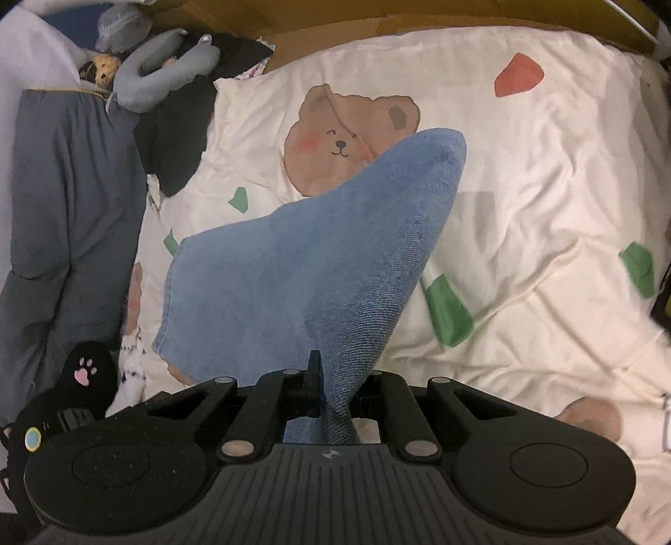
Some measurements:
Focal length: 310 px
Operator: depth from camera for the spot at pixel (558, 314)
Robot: Looking through the camera, the spot at pixel (558, 314) is about 21.0 centimetres away.
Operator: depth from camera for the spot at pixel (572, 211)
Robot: Looking through the camera, the spot at pixel (572, 211) is about 20.9 centimetres away.
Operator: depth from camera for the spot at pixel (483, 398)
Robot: Looking through the camera, the spot at pixel (483, 398) is about 7.8 centimetres away.
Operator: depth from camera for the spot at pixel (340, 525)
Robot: Looking through the camera, the spot at pixel (340, 525) is about 3.9 centimetres away.
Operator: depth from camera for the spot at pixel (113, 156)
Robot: Looking through the camera, the spot at pixel (113, 156) is about 58.6 centimetres away.
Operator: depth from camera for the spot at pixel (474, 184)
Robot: Looking through the camera, the spot at pixel (474, 184) is about 27.0 centimetres away.
